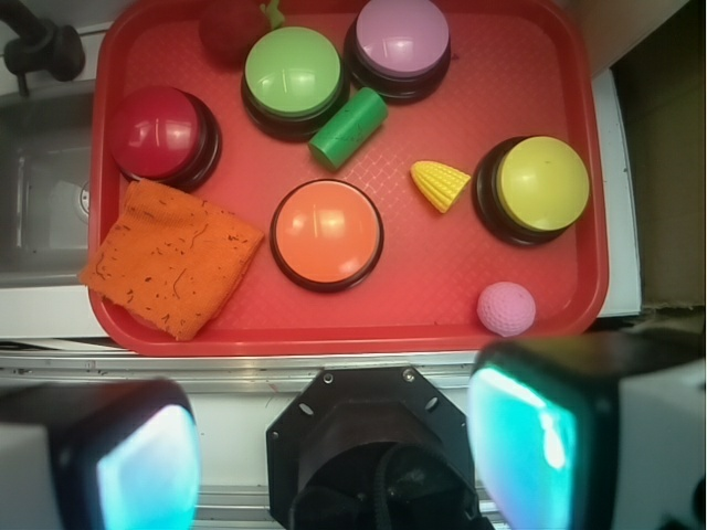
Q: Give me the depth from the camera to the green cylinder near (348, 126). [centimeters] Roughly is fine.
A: It's 26 centimeters away.
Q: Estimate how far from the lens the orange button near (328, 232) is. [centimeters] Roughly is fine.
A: Maybe 25 centimeters.
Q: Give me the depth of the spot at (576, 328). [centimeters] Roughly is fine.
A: It's about 27 centimeters away.
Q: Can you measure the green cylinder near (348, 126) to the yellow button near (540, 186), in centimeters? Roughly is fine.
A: Straight line: 14 centimeters.
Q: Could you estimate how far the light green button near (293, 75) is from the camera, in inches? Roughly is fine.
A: Close to 10 inches.
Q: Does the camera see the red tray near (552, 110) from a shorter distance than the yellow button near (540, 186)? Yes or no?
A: No
